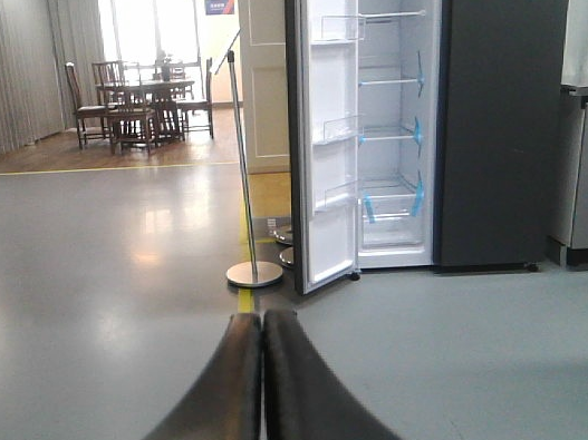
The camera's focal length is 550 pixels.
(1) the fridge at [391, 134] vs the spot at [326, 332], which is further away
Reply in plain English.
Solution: Of the fridge at [391, 134] and the spot at [326, 332], the more remote from the camera is the fridge at [391, 134].
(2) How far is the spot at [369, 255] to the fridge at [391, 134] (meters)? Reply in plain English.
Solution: The direct distance between the spot at [369, 255] and the fridge at [391, 134] works out to 0.68 m.
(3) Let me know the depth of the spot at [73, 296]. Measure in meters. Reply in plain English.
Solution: The spot at [73, 296] has a depth from the camera of 2.41 m.
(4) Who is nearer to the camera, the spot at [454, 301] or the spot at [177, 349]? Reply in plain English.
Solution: Out of the spot at [454, 301] and the spot at [177, 349], closest to the camera is the spot at [177, 349].
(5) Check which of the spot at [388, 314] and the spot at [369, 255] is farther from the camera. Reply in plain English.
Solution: Of the spot at [388, 314] and the spot at [369, 255], the more remote from the camera is the spot at [369, 255].
